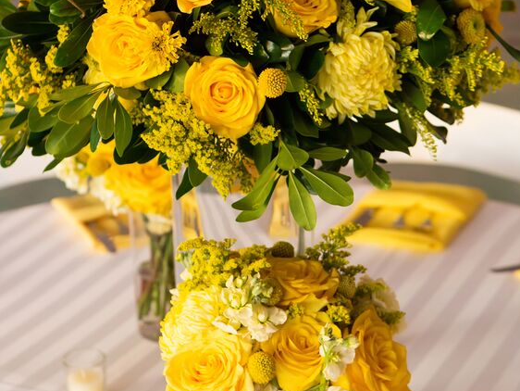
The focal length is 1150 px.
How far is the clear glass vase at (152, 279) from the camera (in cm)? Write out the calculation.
Endpoints: (156, 217), (152, 341)
Physical size ≈ 18.0 cm
Size in pixels = √((156 − 152)² + (341 − 217)²) = 124 px
Distance from the camera = focal length × physical size ÷ size in pixels = 1150 × 18.0 ÷ 124 = 166.9 cm
